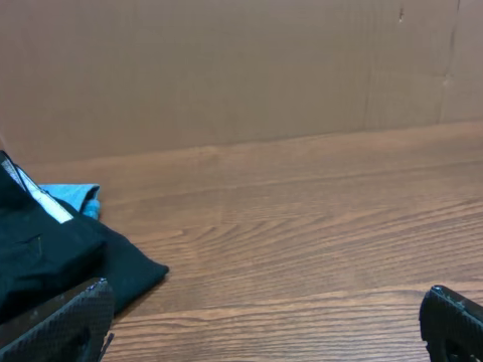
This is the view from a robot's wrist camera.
<question>If the end effector travels 10 cm straight along where it's pointed, does it stop short of the black cloth at 21,255?</question>
<answer>Yes</answer>
<question>sideways move needed to align with the black cloth at 21,255? Use a full sentence.</question>
<answer>Measured sideways from the fingers, the position of the black cloth at 21,255 is 20.7 cm left.</answer>
